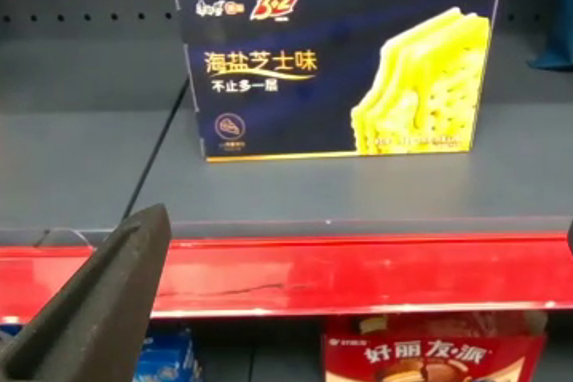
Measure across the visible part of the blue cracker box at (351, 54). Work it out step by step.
Real size ≈ 16.6 cm
Edges: (188, 59), (488, 50)
Size in the image = √((488 - 188)² + (59 - 50)²) = 300 px
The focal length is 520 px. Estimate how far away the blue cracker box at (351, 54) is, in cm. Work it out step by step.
Depth = focal length · real size / size in the image = 520 · 16.6 / 300 = 28.8 cm
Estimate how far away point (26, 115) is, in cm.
37.7
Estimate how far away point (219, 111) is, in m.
0.303
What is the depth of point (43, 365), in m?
0.078
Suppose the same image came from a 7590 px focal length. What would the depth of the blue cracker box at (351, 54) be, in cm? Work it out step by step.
Depth = focal length · real size / size in the image = 7590 · 16.6 / 300 = 420.0 cm
